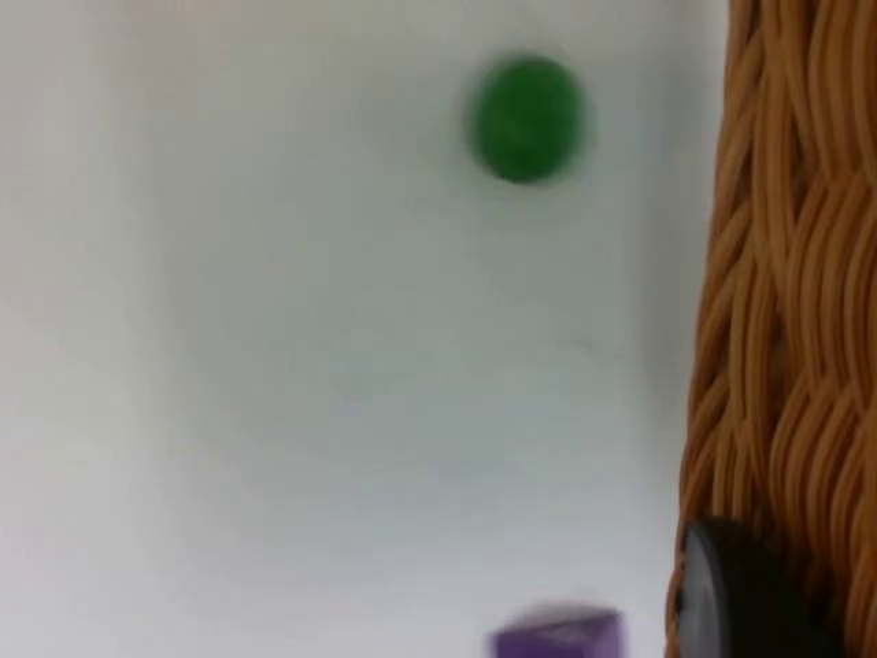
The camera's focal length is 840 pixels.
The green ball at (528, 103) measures 0.044 metres across.
